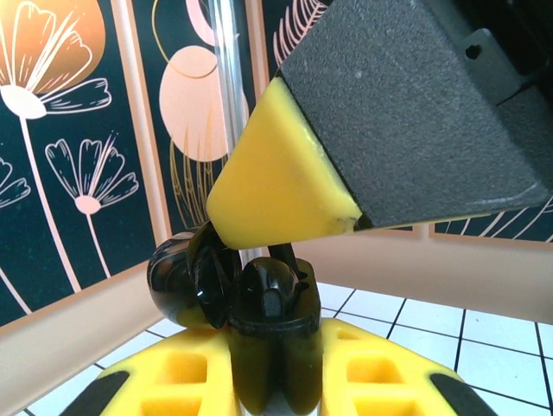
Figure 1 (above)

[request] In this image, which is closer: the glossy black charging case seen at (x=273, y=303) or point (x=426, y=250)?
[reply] the glossy black charging case seen at (x=273, y=303)
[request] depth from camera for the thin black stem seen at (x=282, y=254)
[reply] It's 3.4 in away.
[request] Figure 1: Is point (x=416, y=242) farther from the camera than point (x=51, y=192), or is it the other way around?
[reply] I'd go with point (x=416, y=242).
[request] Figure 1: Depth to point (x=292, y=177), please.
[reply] The camera is 2.7 in from point (x=292, y=177).
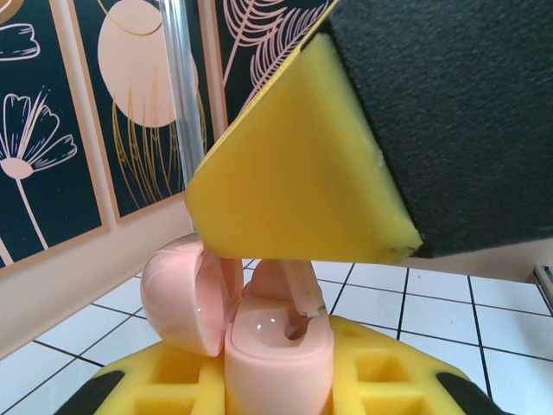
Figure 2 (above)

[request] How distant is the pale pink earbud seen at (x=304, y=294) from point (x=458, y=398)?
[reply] roughly 1.2 in
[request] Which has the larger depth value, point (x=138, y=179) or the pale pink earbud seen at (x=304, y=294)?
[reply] It would be point (x=138, y=179).
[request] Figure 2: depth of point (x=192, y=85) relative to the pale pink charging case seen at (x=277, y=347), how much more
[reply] It's 28.9 in deeper.
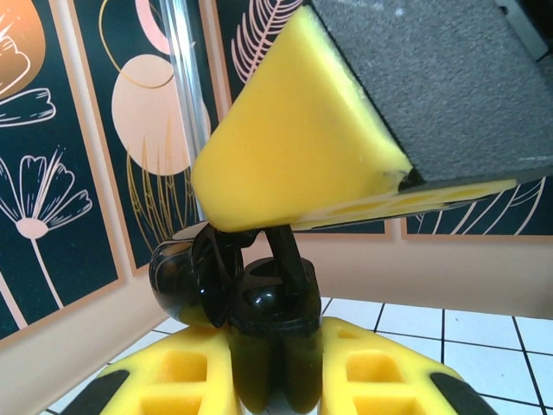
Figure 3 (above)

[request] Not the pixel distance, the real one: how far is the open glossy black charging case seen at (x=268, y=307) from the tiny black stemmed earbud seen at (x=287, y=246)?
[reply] Around 0.6 in, point to point.
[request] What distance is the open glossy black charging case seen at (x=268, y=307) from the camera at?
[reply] Its depth is about 2.9 in.
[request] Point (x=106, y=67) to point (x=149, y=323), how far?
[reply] It's about 19.2 in.
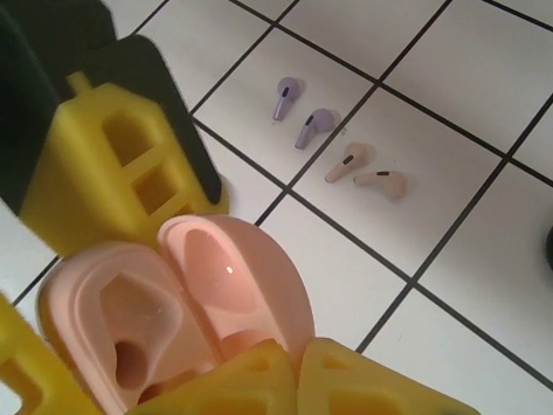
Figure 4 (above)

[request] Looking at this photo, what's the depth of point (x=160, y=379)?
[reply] Somewhere near 3.4 in.
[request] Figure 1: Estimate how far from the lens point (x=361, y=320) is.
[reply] It's roughly 23.4 in from the lens.
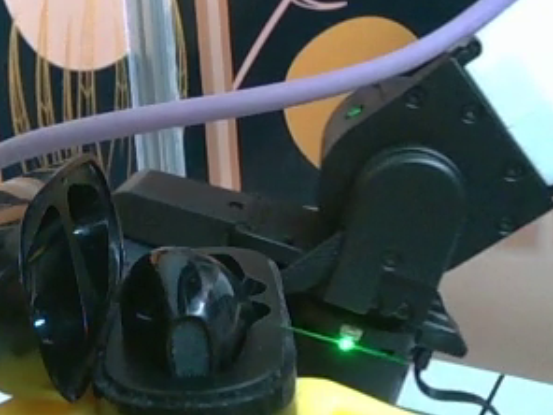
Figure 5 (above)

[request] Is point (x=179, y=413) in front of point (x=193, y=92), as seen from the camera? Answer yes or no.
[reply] Yes.
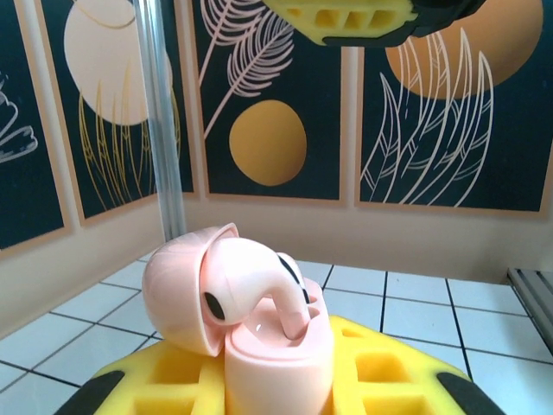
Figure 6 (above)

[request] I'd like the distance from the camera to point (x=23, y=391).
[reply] About 15.1 in.
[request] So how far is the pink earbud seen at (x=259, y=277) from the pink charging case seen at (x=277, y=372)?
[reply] The distance is about 0.7 in.
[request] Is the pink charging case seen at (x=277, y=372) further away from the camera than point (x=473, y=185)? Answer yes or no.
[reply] No.
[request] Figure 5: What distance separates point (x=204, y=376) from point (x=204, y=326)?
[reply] They're about 0.2 in apart.
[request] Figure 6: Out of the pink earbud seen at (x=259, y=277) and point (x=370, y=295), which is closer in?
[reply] The pink earbud seen at (x=259, y=277).
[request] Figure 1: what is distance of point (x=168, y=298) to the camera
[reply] About 2.8 in from the camera.
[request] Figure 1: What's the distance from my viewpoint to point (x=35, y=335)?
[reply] Close to 19.9 in.
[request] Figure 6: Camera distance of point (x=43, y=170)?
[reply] About 21.8 in from the camera.
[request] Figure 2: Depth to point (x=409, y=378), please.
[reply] The depth is 2.4 in.
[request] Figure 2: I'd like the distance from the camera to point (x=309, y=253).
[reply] The depth is 2.2 in.
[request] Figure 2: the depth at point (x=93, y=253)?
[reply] Approximately 24.8 in.
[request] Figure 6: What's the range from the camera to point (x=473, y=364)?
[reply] Roughly 15.8 in from the viewpoint.
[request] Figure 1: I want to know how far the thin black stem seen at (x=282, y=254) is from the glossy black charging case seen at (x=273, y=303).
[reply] About 0.8 in apart.
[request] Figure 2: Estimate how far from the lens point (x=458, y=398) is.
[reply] It's roughly 2.2 in from the lens.
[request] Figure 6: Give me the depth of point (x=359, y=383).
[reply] Looks like 2.4 in.
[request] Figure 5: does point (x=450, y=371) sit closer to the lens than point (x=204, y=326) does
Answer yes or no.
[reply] No.
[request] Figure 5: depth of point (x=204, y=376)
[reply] Roughly 2.7 in.
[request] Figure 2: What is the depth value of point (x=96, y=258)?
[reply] Roughly 25.1 in from the viewpoint.
